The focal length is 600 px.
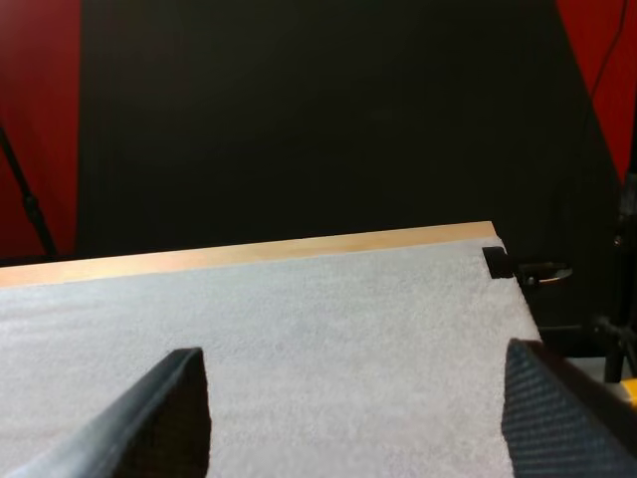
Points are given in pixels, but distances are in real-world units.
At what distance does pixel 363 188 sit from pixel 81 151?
23.81 inches

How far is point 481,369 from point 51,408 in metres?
0.43

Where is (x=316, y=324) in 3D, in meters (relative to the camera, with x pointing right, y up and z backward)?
(-0.011, -0.084, -0.674)

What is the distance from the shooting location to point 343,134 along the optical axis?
1.21 meters

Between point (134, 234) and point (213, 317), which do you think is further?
point (134, 234)

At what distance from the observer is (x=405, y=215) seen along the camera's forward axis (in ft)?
4.24

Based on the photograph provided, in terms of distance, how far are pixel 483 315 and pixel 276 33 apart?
2.349 ft

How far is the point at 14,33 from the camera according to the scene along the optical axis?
1.21m

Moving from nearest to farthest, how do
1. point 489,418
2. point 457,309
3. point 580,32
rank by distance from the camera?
1. point 489,418
2. point 457,309
3. point 580,32

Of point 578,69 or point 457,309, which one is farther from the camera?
point 578,69

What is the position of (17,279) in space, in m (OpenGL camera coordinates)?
(-0.428, -0.043, -0.848)

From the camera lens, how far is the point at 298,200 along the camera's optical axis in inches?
50.60

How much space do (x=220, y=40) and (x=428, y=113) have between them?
1.369 ft

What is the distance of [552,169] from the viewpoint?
122.8cm

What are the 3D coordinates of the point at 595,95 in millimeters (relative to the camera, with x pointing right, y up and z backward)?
(508, 289, -1150)

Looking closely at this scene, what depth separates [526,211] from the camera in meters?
1.27

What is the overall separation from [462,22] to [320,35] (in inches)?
10.06

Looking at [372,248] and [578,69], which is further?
[578,69]

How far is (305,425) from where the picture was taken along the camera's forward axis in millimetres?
552

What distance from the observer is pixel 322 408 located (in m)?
0.57

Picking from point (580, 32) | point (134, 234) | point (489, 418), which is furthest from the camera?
point (134, 234)

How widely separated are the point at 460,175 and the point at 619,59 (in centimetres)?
35.0

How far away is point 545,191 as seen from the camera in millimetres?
1251
